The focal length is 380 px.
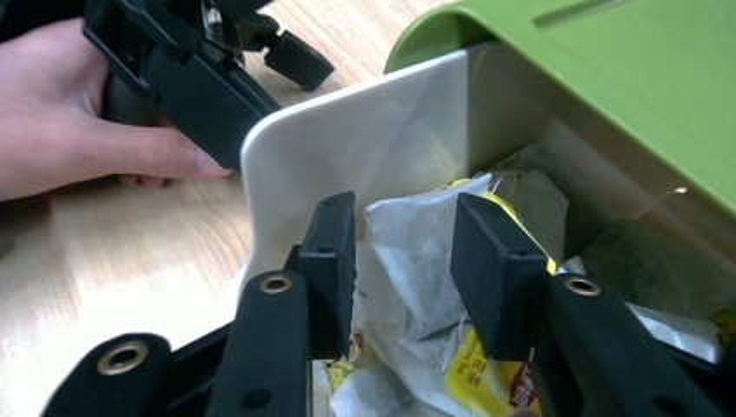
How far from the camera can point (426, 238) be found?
99mm

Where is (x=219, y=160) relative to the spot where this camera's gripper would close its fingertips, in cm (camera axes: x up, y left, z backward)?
(2.6, 6.9, -4.2)

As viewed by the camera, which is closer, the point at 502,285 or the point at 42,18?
the point at 502,285

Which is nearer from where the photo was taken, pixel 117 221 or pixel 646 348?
pixel 646 348

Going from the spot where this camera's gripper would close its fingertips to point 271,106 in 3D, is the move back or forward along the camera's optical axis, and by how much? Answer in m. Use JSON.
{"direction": "forward", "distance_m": 0.046}

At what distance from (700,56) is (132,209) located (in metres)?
0.23

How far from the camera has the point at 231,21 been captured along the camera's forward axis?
0.17m

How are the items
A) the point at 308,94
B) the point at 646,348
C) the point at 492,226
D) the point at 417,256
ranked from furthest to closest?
the point at 308,94, the point at 417,256, the point at 492,226, the point at 646,348

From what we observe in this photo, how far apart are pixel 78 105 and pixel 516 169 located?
177 mm

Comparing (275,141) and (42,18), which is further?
(42,18)

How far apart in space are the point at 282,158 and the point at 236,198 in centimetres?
12.7

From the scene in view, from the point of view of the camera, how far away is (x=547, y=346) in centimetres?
6.7

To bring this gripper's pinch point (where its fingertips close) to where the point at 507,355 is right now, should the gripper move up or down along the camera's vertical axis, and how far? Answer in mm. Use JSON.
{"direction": "down", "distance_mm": 23}

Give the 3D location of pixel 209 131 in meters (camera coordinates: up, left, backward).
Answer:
(0.030, 0.062, -0.147)

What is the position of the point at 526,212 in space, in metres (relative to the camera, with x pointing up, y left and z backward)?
(-0.002, -0.056, -0.131)

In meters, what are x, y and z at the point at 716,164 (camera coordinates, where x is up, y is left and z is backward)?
(0.007, -0.058, -0.062)

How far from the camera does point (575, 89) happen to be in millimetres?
71

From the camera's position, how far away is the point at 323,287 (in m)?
0.07

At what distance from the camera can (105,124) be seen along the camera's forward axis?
0.15 metres

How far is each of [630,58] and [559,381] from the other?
70 millimetres

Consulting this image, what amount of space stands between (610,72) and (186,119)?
0.451ft

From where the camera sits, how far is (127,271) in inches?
6.92

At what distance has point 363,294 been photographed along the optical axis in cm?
11.4

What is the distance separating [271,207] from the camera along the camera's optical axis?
0.315 ft

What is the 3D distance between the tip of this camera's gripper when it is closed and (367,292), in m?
0.02

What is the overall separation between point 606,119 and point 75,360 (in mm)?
199

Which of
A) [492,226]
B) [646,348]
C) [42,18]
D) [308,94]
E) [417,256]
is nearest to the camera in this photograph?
[646,348]
